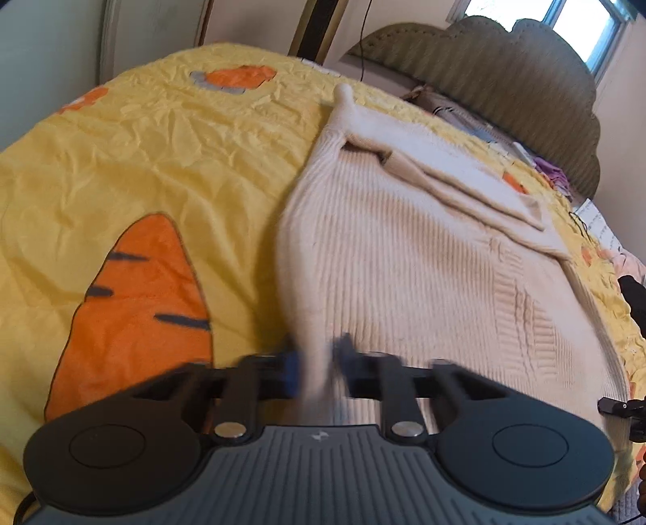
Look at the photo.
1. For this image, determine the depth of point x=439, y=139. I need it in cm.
Roughly 48.2 cm.
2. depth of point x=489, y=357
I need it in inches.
7.3 in or so.
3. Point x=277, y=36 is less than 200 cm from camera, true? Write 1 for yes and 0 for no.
1
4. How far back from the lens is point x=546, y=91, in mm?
Point x=546, y=91 sits about 1110 mm away.
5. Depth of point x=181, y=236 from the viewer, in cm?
Somewhere near 16.8 cm.
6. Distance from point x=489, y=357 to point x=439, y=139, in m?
That's roughly 0.431 m.
